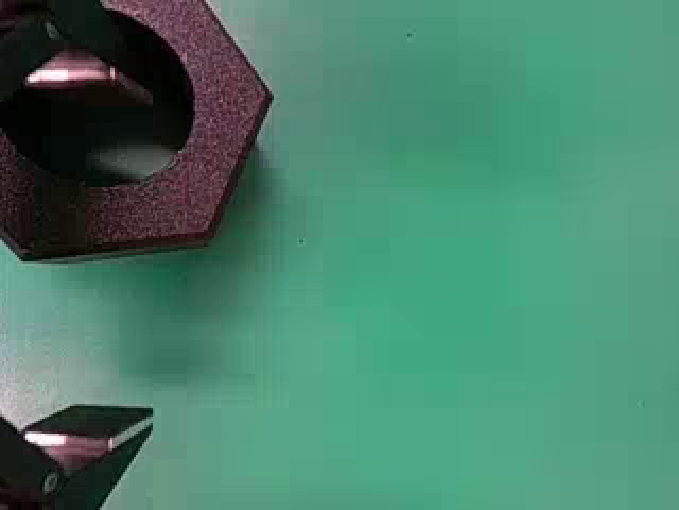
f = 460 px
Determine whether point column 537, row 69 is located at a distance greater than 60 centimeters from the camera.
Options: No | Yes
No

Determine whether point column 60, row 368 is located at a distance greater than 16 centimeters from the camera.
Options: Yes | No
Yes

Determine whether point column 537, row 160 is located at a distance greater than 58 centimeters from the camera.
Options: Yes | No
No

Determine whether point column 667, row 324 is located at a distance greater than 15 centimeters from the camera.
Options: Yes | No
Yes

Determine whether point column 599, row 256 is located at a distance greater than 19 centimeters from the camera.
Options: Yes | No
Yes

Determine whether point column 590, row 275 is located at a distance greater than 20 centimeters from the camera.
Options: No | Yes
Yes

